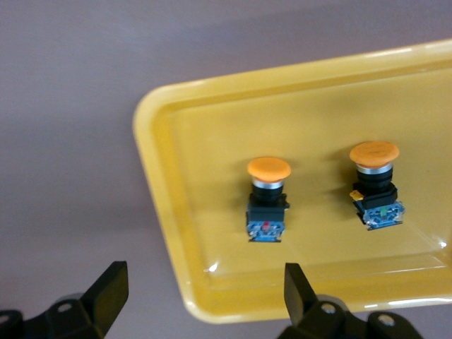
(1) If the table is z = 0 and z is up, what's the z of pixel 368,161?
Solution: Pixel 368,161 is 1.1 in above the table.
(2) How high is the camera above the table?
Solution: The camera is 10.0 in above the table.
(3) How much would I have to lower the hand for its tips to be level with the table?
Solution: The tool tip's height over the table is 4.9 in.
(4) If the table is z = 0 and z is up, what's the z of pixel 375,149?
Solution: Measured up from the table, pixel 375,149 is at 0.6 in.
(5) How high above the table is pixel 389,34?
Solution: Pixel 389,34 is 0.0 in above the table.
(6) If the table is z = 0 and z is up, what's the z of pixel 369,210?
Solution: Pixel 369,210 is 1.1 in above the table.
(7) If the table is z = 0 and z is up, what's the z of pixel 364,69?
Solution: Pixel 364,69 is 0.9 in above the table.
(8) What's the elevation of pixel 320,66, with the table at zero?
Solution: Pixel 320,66 is 0.9 in above the table.
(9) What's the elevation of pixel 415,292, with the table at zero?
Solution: Pixel 415,292 is 0.8 in above the table.
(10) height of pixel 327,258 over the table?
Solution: Relative to the table, the height of pixel 327,258 is 0.0 in.
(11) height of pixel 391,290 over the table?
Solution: Measured up from the table, pixel 391,290 is at 0.6 in.
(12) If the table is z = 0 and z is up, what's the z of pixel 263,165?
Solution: Relative to the table, the height of pixel 263,165 is 0.7 in.
